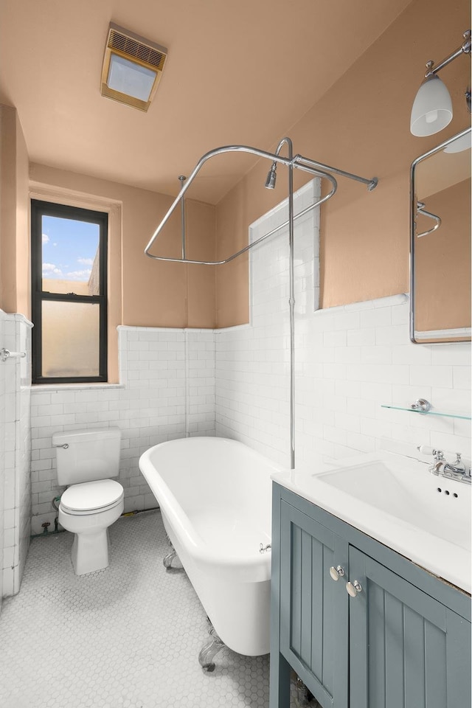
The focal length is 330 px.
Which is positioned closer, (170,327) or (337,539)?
(337,539)

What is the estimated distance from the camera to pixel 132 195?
2826 millimetres

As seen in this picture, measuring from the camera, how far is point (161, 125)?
2078 millimetres

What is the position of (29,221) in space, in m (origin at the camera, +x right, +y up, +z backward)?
(-1.58, 1.01, -2.54)

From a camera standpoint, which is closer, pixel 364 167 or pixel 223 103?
pixel 364 167

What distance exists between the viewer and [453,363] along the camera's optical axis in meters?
1.20

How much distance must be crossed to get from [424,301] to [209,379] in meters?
2.11

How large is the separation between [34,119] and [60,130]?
0.14 m

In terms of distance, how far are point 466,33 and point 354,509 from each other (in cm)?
146

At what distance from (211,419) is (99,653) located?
181 cm

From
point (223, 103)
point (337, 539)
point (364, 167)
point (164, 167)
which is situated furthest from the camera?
point (164, 167)

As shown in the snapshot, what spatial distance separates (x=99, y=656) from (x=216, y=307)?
248cm

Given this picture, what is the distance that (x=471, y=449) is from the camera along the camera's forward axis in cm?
112

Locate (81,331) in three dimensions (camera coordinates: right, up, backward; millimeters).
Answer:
(-1316, 192, -2840)

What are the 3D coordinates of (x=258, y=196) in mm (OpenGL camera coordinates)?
(165, 1158, -2453)

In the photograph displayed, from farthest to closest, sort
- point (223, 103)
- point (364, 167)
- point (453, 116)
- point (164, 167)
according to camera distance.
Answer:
point (164, 167)
point (223, 103)
point (364, 167)
point (453, 116)

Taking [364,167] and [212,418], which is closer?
[364,167]

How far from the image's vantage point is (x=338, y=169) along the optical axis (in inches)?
63.7

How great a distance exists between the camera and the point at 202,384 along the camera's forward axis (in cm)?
308

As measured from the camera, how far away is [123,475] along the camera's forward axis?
2.76m

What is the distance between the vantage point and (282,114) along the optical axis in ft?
6.50

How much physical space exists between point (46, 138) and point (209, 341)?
6.19ft

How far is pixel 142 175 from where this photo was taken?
2641mm
